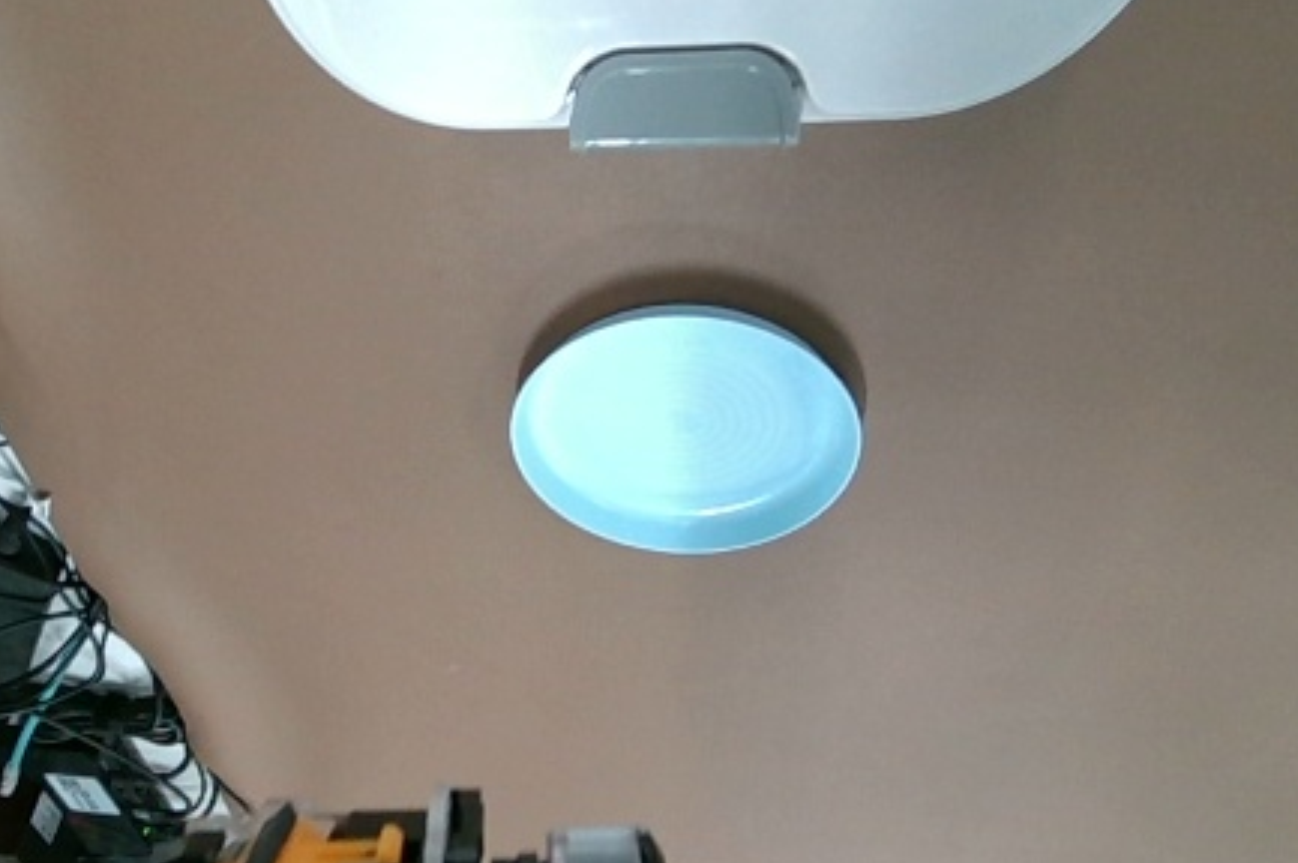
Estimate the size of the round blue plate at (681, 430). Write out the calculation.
Real span ≈ 19.0 cm
Opposite edges: (511, 430), (861, 430)
Span in the image = 861 − 511 = 350 px
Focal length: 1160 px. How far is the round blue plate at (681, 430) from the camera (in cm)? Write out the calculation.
Distance = focal length × real span ÷ span in the image = 1160 × 19.0 ÷ 350 = 63.0 cm
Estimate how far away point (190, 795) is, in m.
1.119
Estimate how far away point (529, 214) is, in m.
0.558
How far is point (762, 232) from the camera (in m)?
0.546
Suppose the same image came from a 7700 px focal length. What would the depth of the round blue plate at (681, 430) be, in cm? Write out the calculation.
Distance = focal length × real span ÷ span in the image = 7700 × 19.0 ÷ 350 = 418.0 cm
